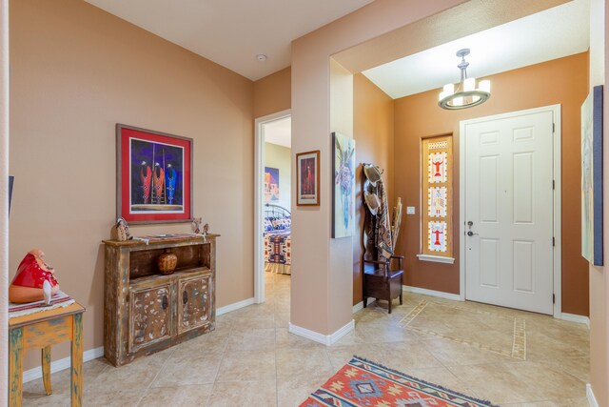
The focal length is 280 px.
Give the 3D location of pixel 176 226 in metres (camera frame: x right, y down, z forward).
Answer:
(-1.33, 0.24, 2.90)

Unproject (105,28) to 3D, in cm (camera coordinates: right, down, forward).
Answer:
(-173, -152, 242)

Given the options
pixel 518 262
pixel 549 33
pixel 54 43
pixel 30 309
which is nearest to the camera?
pixel 30 309

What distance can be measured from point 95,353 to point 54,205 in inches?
49.4

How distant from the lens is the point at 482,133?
3709mm

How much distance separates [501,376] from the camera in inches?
82.8

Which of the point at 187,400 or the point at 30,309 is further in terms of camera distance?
the point at 187,400

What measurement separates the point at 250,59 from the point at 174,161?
146cm

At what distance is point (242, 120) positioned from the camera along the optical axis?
3611 millimetres

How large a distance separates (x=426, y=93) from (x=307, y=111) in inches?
92.5

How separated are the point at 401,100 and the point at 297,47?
2209 millimetres

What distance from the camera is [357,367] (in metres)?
2.21

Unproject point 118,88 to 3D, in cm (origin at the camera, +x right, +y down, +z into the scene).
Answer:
(-167, -103, 250)

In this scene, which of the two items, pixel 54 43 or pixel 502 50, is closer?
pixel 54 43

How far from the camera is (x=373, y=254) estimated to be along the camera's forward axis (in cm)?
379

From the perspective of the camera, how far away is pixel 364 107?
3.70 m

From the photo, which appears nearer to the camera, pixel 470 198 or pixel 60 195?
pixel 60 195

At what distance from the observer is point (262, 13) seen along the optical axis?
96.4 inches

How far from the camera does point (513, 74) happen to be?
3.51 m

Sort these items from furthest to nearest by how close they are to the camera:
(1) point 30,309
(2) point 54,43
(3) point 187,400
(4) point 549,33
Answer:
(4) point 549,33
(2) point 54,43
(3) point 187,400
(1) point 30,309

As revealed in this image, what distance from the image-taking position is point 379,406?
1773 mm

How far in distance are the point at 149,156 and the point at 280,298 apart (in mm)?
2459

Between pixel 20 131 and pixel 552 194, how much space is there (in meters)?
5.12
